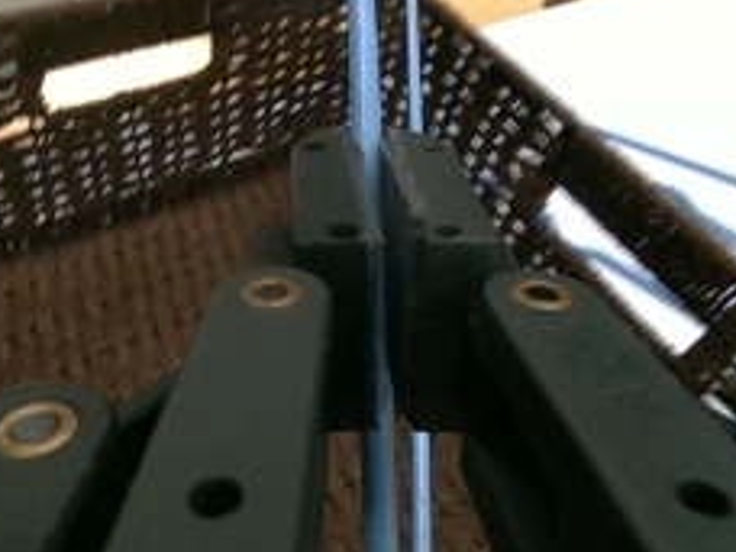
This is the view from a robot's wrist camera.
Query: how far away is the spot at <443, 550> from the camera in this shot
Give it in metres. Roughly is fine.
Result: 0.27
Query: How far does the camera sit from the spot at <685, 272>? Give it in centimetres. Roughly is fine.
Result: 25
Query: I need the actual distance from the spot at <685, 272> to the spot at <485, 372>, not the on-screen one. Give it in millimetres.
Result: 188
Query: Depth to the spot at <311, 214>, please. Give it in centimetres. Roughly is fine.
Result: 9
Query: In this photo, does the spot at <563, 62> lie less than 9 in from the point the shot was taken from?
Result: No
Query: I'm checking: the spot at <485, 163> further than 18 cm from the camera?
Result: Yes
